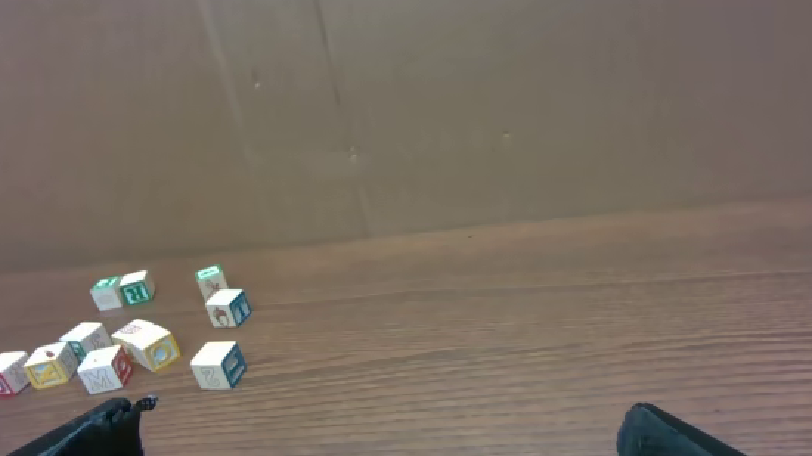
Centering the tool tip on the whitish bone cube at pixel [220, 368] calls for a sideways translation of 0.15 m to the left.
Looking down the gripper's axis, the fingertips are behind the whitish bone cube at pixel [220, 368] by 0.25 m.
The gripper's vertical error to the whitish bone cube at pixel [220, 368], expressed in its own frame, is 0.19 m down.
